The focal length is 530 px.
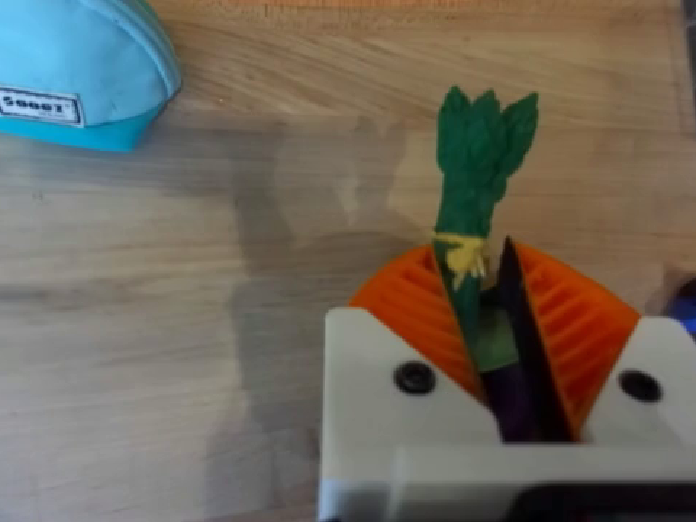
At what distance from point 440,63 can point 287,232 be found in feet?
0.452

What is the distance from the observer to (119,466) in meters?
0.274

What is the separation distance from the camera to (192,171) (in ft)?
0.916

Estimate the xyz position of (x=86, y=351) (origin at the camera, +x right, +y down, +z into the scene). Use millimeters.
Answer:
(-134, 46, 267)

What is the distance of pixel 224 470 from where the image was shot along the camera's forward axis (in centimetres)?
29.0

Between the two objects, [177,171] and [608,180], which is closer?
[177,171]

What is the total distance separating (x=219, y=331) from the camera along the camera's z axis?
287 mm

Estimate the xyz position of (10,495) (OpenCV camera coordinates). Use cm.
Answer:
(-16.8, 11.7, 26.0)

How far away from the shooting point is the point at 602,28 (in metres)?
0.351

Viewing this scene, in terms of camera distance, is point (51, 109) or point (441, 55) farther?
point (441, 55)

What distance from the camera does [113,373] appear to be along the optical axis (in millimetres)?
272

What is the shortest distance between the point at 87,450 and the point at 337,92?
23.4 cm

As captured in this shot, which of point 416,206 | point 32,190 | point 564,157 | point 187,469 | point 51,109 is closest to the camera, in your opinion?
point 51,109

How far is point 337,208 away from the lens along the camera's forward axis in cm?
30.3

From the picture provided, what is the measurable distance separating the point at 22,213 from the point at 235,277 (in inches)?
4.25

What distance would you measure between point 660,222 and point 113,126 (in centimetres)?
35.1

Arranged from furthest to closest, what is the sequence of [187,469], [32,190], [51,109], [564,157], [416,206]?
[564,157] → [416,206] → [187,469] → [32,190] → [51,109]

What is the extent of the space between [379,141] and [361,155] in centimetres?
1.4

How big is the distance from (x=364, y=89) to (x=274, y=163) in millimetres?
69

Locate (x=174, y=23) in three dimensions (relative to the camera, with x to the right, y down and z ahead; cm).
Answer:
(-9.0, -12.3, 27.5)

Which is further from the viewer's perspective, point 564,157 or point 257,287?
point 564,157

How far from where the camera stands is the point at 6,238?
0.837ft

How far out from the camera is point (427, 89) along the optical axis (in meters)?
0.317
